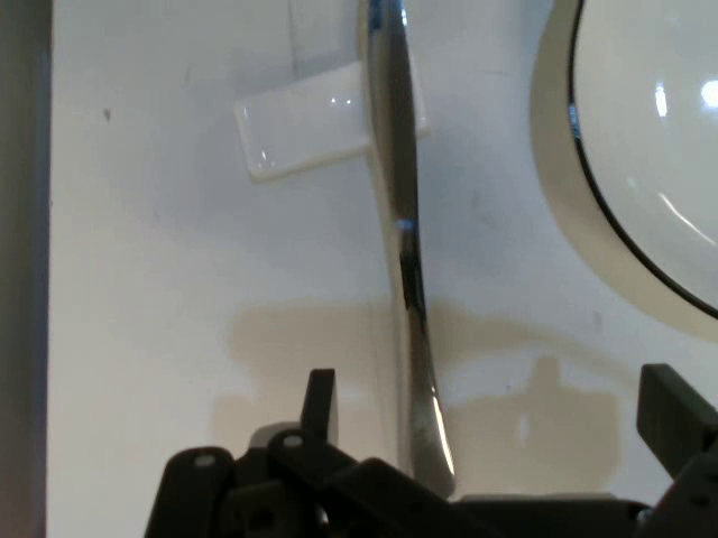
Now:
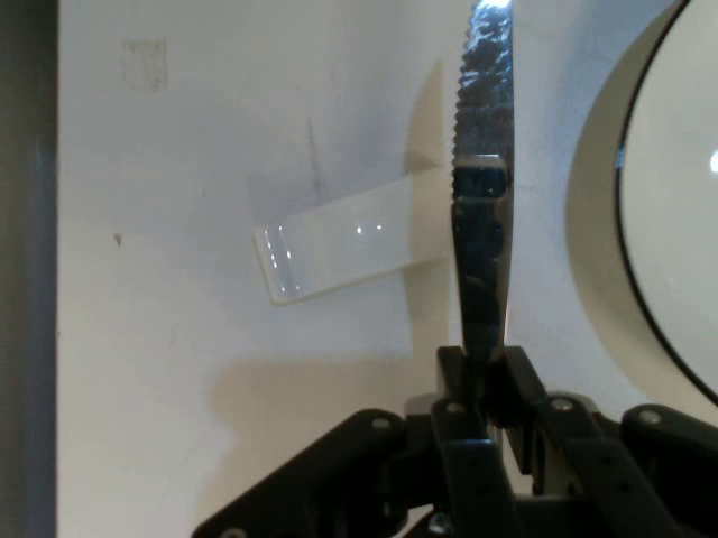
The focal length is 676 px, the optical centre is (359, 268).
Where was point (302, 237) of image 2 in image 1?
[279, 117]
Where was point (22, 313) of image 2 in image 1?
[18, 184]
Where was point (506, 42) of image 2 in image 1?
out of view
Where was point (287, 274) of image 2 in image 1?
[263, 150]
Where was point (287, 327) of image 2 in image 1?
[264, 205]
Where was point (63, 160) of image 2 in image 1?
[56, 37]
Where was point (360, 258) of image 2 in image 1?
[334, 139]
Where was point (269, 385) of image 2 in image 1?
[246, 258]
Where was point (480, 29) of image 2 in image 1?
out of view
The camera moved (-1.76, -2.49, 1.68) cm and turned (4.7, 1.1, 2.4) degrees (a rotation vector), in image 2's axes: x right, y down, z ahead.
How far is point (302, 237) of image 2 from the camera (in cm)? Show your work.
Same point in image 1: (279, 117)
Lens distortion: small
Corrected for the turn = (279, 117) rotated by (-4.7, -1.1, -2.4) degrees = (262, 178)
Disparity in y = 178 − 237 = -59 px
Pixels from centre = 178 − 268 = -90 px
Depth = (focal length × move down − pixels from centre × move ahead) / disparity = (676 × (-2.49) − (-90) × 1.68) / (-59) = (-1683.24 − (-151.2)) / (-59) = -1532.04 / (-59) = 26.0 cm
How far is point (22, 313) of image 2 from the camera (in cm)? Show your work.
Same point in image 1: (18, 184)
Lens distortion: small
Corrected for the turn = (18, 184) rotated by (-4.7, -1.1, -2.4) degrees = (2, 254)
Disparity in y = 254 − 313 = -59 px
Pixels from centre = 254 − 268 = -14 px
Depth = (focal length × move down − pixels from centre × move ahead) / disparity = (676 × (-2.49) − (-14) × 1.68) / (-59) = (-1683.24 − (-23.52)) / (-59) = -1659.72 / (-59) = 28.1 cm
